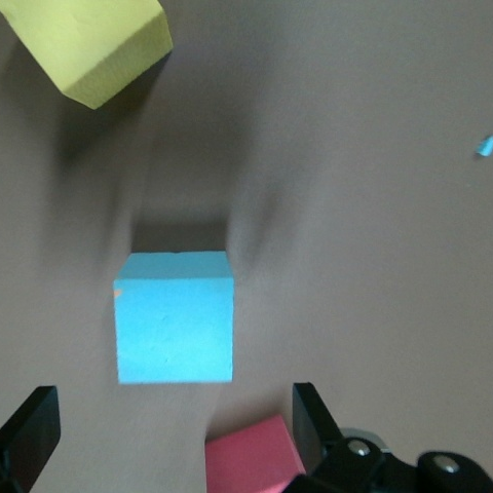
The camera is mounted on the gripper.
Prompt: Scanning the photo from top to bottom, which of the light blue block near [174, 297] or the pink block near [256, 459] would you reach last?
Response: the pink block

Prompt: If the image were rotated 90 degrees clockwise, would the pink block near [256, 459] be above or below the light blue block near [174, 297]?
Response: below

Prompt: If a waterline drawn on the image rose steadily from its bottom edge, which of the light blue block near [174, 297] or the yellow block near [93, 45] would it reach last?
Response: the yellow block

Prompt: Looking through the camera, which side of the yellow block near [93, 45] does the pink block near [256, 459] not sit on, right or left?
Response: left

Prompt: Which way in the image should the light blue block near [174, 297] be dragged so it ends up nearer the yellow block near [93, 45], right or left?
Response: left

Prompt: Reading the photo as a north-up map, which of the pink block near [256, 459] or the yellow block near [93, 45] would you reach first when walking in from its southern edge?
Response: the pink block

